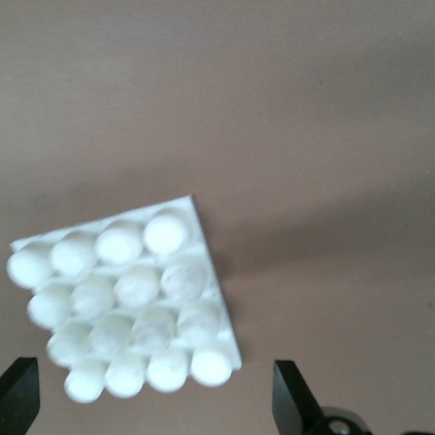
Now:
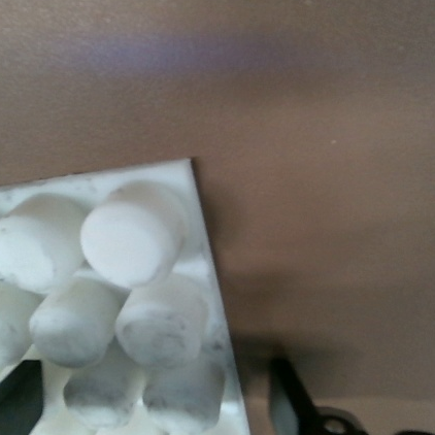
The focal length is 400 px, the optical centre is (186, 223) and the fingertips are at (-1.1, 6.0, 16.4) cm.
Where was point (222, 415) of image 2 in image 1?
[221, 340]
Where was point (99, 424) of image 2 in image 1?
[153, 346]
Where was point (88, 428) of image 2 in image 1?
[145, 356]
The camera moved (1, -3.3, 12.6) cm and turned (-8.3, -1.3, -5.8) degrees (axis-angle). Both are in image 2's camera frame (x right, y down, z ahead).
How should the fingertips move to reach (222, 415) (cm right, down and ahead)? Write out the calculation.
In image 1: (221, 340)
Lens distortion: small
Without the rotation = (221, 340) rotated by (8.3, 1.3, 5.8) degrees = (220, 283)
Parallax in y = 283 − 415 = -132 px
Pixels from centre = 283 − 223 = 60 px
Depth = (focal length × move down − pixels from centre × move ahead) ÷ parallax = (400 × (-3.3) − 60 × 12.6) ÷ (-132) = (-1320 − 756) ÷ (-132) = -2076 ÷ (-132) = 15.7 cm
Right of the camera = (x − centre x) × depth ÷ focal length = (222 − 186) × 15.7 ÷ 400 = 1.4 cm
Down from the camera = (y − centre y) × depth ÷ focal length = (415 − 223) × 15.7 ÷ 400 = 7.5 cm
Offset = (right, down, depth) − fingertips = (1.4, 7.5, 15.7) − (-1.1, 6.0, 16.4) = (2.5, 1.5, -0.7) cm
Between the fingers? maybe
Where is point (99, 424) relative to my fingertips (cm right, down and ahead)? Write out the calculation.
In image 1: (153, 346)
Lens distortion: small
Without the rotation = (153, 346) rotated by (8.3, 1.3, 5.8) degrees = (154, 281)
Parallax in y = 281 − 424 = -143 px
Pixels from centre = 281 − 223 = 58 px
Depth = (focal length × move down − pixels from centre × move ahead) ÷ parallax = (400 × (-3.3) − 58 × 12.6) ÷ (-143) = (-1320 − 730.8) ÷ (-143) = -2050.8 ÷ (-143) = 14.3 cm
Right of the camera = (x − centre x) × depth ÷ focal length = (99 − 186) × 14.3 ÷ 400 = -3.1 cm
Down from the camera = (y − centre y) × depth ÷ focal length = (424 − 223) × 14.3 ÷ 400 = 7.2 cm
Offset = (right, down, depth) − fingertips = (-3.1, 7.2, 14.3) − (-1.1, 6.0, 16.4) = (-2.0, 1.2, -2.1) cm
Between the fingers? maybe
